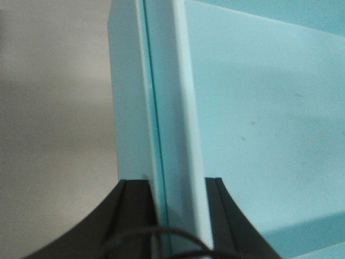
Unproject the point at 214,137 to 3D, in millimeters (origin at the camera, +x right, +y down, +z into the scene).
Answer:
(34, 13, 186)

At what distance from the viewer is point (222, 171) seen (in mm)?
180

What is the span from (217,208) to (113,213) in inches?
1.23

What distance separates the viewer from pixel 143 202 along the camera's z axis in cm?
8.9

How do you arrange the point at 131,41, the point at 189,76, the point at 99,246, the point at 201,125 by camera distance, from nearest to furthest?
1. the point at 99,246
2. the point at 189,76
3. the point at 131,41
4. the point at 201,125

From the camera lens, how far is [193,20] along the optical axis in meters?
0.20

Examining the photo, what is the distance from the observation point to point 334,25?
273 millimetres

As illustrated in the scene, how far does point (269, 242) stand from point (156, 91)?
15.9 centimetres

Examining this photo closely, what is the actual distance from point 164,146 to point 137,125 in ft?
0.08

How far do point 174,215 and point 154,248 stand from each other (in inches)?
0.46

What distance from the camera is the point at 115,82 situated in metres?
0.19

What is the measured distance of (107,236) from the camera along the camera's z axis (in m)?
0.07

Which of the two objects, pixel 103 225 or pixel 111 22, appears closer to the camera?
pixel 103 225

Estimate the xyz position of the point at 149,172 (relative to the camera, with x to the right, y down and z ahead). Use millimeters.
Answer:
(-6, 21, 103)

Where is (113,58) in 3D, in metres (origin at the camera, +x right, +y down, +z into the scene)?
(-0.039, -0.044, 0.199)

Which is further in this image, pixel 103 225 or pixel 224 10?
pixel 224 10

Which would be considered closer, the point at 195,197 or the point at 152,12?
the point at 195,197

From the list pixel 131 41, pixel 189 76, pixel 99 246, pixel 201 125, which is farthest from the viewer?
pixel 201 125

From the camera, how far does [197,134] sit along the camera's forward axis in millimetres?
83

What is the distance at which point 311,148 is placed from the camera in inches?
9.38

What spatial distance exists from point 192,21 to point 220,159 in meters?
0.10

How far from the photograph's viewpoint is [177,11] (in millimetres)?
91
